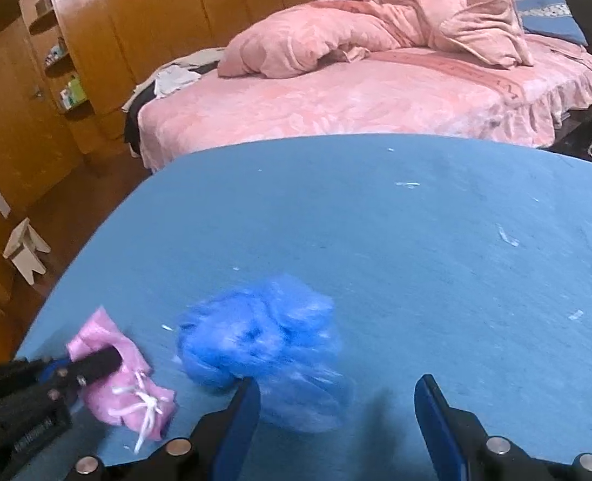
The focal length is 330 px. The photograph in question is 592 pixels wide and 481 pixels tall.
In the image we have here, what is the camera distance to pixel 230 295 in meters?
0.173

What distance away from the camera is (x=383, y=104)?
576mm

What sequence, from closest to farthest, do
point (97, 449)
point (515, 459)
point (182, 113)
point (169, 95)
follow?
1. point (515, 459)
2. point (97, 449)
3. point (182, 113)
4. point (169, 95)

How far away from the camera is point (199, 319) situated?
15.8 cm

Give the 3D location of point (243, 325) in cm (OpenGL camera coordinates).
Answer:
(-2.5, -3.9, -15.1)

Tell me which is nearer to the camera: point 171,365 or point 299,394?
point 299,394

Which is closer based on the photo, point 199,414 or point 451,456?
point 451,456

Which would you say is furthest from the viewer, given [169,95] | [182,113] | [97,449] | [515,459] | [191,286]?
[169,95]

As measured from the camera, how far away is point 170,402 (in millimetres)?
171

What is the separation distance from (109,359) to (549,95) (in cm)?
114.6

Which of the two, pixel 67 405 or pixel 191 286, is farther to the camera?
pixel 191 286

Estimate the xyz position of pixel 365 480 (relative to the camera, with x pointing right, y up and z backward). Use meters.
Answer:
(0.029, -0.108, -0.118)

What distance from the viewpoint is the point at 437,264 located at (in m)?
0.201

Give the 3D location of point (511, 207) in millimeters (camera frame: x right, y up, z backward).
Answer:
(170, 33, -225)

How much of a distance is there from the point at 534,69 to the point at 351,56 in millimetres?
584

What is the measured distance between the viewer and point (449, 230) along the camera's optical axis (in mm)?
222

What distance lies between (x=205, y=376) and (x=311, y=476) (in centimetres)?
7.0

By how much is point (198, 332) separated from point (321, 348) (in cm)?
6.0

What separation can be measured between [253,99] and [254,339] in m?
0.723

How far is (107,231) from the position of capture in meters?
0.369

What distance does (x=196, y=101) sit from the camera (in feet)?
3.047

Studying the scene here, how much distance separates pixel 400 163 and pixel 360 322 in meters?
0.181

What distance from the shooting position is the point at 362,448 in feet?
0.428
